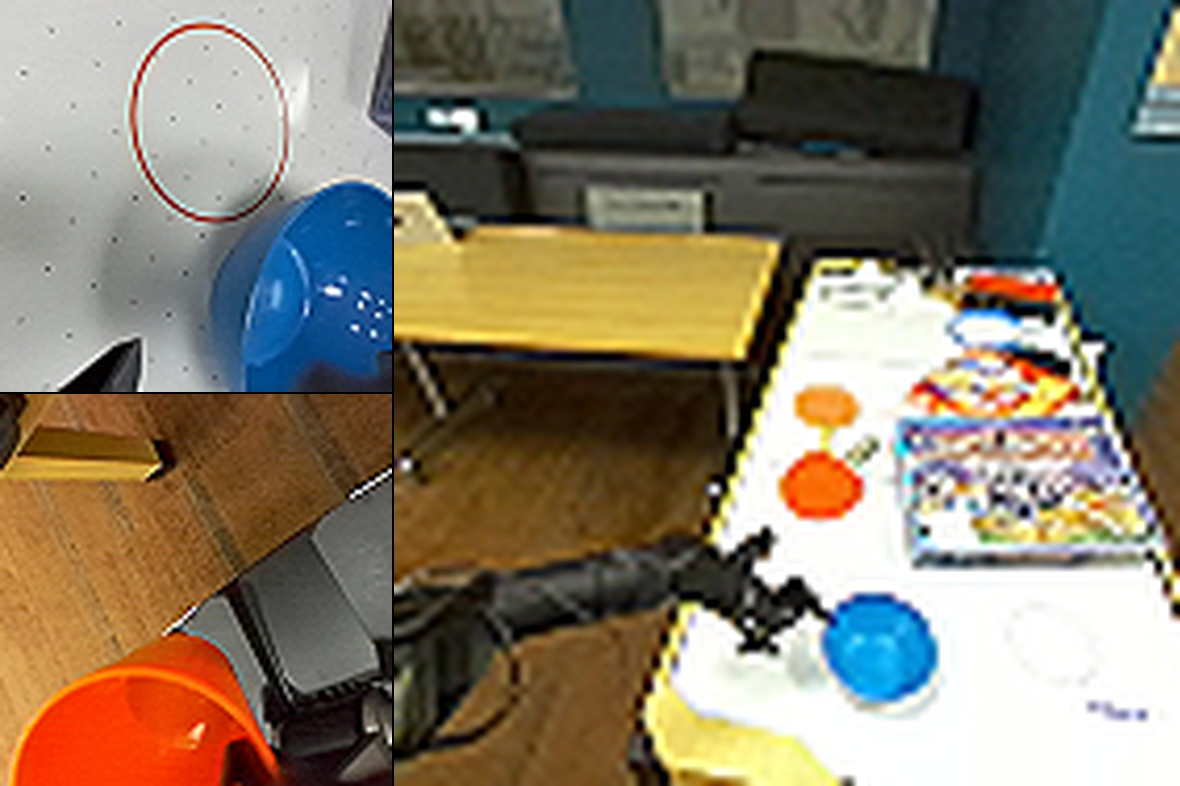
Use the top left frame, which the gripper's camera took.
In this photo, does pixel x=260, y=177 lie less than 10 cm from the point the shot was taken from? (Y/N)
N.
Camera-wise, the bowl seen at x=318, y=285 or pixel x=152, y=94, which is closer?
pixel x=152, y=94
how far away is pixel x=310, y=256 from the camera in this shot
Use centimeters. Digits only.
27.3
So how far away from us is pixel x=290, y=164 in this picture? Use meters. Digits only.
0.272
